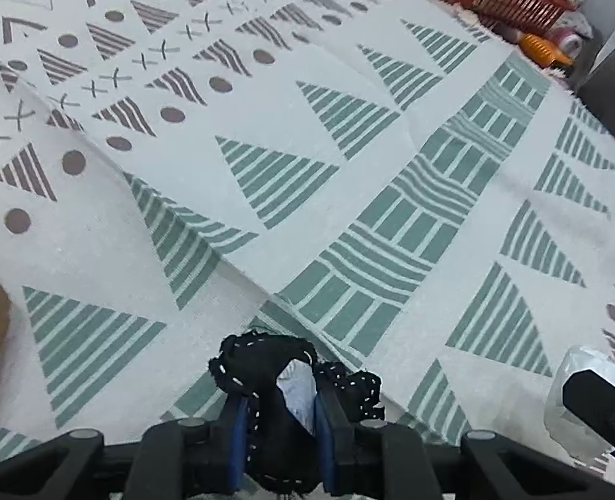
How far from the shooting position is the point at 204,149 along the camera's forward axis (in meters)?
0.296

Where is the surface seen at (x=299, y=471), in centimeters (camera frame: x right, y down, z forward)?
(-0.2, 6.1, 12.8)

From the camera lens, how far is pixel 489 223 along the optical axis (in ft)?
1.028

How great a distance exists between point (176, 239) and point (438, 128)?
21.8cm

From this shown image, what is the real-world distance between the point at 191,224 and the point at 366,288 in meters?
0.097

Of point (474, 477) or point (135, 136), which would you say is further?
point (135, 136)

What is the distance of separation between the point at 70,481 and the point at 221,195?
0.220m

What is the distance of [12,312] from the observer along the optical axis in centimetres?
21.4

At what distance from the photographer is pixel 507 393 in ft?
0.804

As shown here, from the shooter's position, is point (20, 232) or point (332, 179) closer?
point (20, 232)

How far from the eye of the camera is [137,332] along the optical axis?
0.224 metres

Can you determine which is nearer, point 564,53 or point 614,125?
point 564,53

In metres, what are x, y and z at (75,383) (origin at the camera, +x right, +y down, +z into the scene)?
(-0.107, 0.060, 0.204)

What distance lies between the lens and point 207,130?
306 millimetres

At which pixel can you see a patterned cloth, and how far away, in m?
(289, 121), 0.323 m

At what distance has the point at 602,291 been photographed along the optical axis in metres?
0.311

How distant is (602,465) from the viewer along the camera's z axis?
243mm

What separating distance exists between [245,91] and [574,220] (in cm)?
26.2

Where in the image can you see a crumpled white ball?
[586,366]
